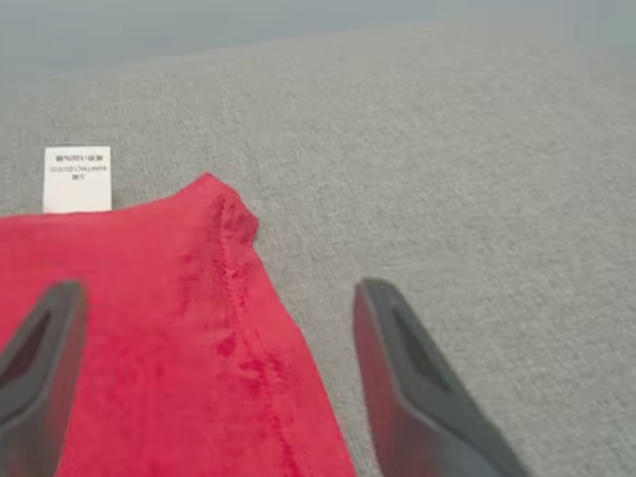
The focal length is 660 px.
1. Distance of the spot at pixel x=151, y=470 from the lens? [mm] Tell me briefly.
Around 161 millimeters.
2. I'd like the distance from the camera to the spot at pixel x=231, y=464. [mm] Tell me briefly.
Around 165 millimeters.
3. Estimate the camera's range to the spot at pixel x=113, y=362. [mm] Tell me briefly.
Somewhere near 186 millimeters.
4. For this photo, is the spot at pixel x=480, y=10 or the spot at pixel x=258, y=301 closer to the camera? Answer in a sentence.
That would be the spot at pixel x=258, y=301.
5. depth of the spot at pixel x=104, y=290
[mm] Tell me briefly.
Around 205 millimeters.
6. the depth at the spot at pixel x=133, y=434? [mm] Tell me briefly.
Looks like 169 millimeters.
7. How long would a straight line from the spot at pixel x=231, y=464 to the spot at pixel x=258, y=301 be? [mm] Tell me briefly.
Straight line: 62 millimeters.
